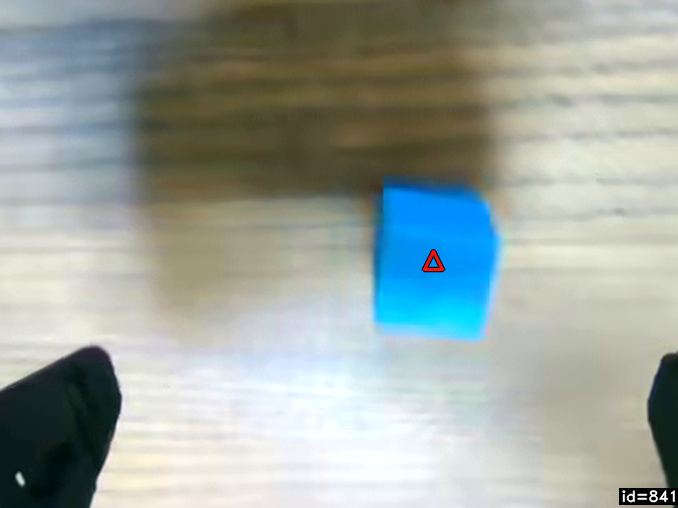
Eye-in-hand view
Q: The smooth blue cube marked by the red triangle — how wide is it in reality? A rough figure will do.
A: To fit around the smooth blue cube marked by the red triangle, the fingers should spread 1 inch.
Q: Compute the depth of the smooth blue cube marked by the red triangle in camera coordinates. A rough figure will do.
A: Looking through the camera, the smooth blue cube marked by the red triangle is about 5 inches away.
